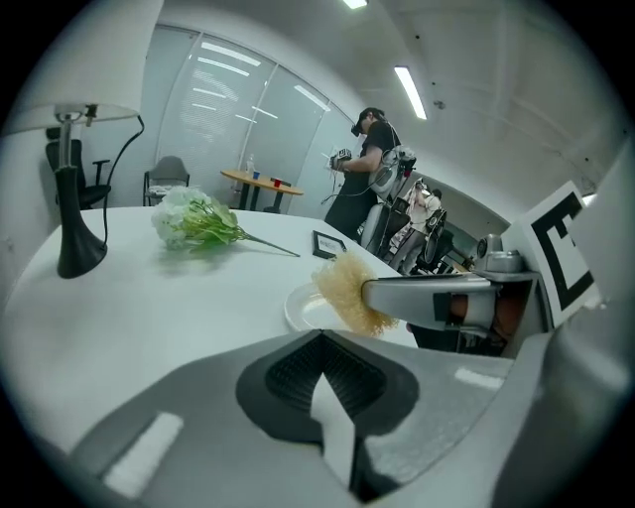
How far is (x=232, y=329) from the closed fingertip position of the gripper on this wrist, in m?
0.108

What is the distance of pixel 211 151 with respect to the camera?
1425 millimetres

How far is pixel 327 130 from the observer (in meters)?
2.285

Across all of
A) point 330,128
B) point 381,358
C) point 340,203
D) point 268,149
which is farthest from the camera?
point 330,128

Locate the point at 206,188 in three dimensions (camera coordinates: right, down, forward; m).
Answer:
(-1.474, -0.902, 1.620)

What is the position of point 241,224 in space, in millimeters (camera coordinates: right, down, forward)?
(-195, -80, 354)

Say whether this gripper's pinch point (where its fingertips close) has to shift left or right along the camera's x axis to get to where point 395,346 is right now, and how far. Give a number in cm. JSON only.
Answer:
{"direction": "right", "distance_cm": 3.6}

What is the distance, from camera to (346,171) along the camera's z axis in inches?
37.20

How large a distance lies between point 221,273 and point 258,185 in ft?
4.192

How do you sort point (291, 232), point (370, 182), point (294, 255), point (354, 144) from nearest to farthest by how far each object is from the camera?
1. point (294, 255)
2. point (291, 232)
3. point (370, 182)
4. point (354, 144)

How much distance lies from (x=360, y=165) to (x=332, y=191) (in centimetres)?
252.3

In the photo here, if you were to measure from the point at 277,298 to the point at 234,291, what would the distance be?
60 millimetres

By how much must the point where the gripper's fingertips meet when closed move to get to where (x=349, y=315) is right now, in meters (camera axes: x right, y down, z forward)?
(0.023, 0.005, 0.031)

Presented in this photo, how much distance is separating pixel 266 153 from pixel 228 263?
2.364 metres

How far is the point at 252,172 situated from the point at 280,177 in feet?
3.439

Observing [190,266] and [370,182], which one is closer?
[190,266]

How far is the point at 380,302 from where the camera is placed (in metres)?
0.116

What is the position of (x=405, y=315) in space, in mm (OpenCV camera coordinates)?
(63, 43, 96)

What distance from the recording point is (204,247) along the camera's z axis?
0.229 m

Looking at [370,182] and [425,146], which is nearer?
[370,182]

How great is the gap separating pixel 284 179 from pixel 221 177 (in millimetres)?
1001

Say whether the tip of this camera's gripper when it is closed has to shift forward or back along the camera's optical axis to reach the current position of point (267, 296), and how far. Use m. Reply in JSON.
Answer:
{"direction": "forward", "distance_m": 0.092}

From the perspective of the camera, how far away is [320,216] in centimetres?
337.6

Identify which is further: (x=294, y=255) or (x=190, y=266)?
(x=294, y=255)

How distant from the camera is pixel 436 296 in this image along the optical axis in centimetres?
8.0

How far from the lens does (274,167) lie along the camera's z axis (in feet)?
6.929

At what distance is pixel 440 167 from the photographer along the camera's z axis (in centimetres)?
248.0
